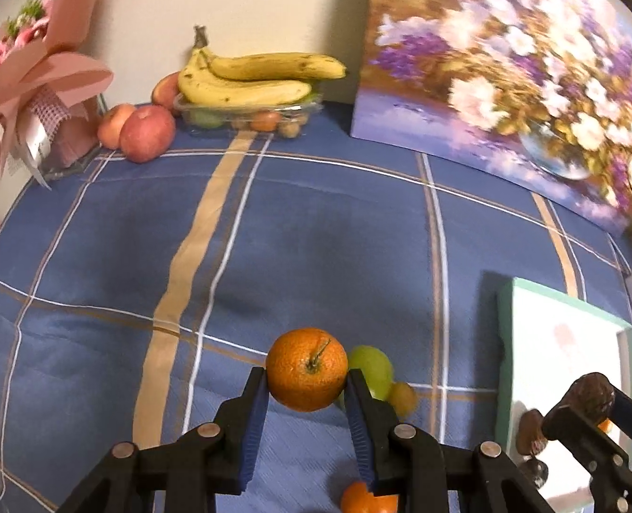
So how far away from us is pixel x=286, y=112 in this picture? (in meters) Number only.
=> 0.318
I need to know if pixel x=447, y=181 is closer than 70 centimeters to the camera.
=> Yes
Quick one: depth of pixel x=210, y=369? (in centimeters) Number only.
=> 19.2
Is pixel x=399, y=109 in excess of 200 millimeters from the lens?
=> Yes
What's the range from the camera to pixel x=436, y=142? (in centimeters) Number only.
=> 33.6
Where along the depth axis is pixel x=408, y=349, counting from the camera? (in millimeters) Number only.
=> 213
